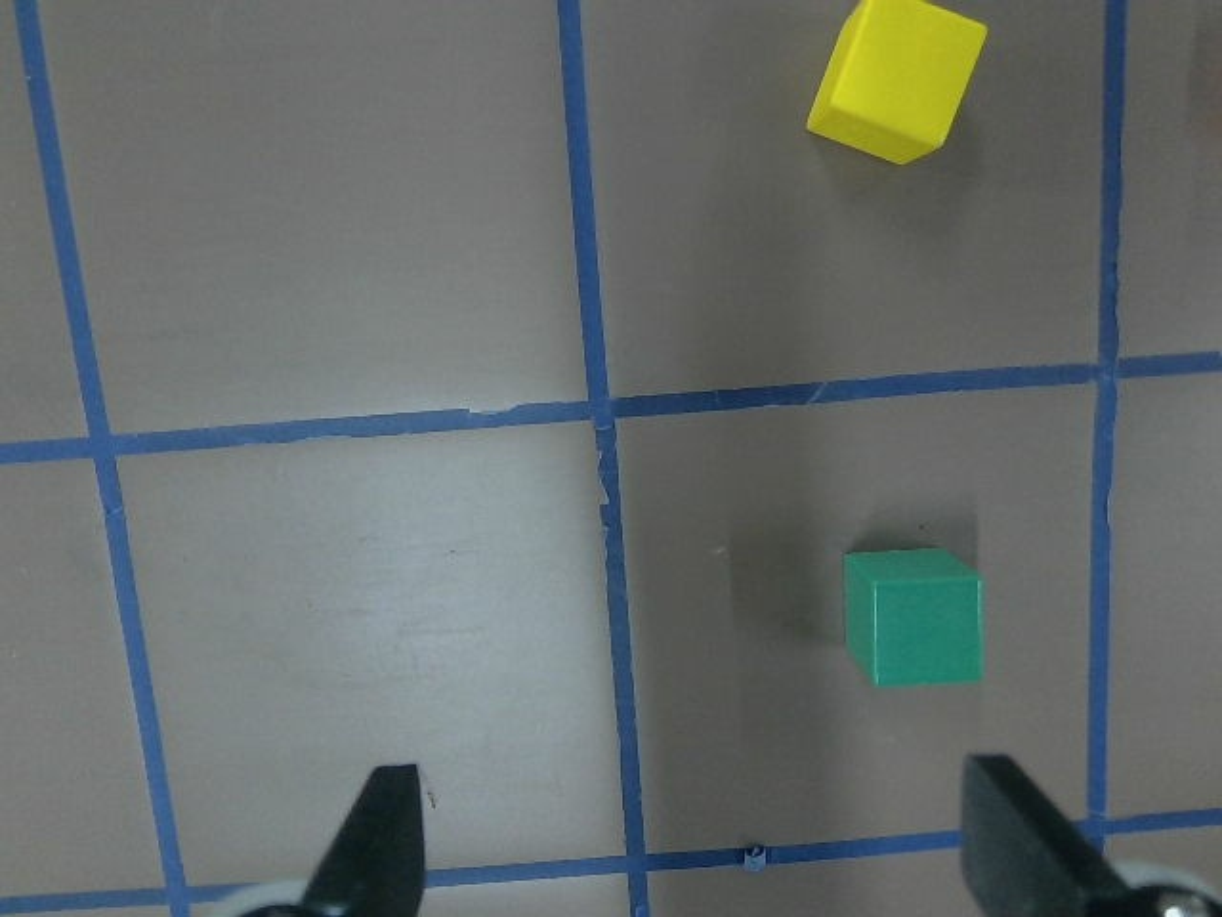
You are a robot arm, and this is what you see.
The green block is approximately 6 cm in width.
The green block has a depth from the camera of 39 cm.
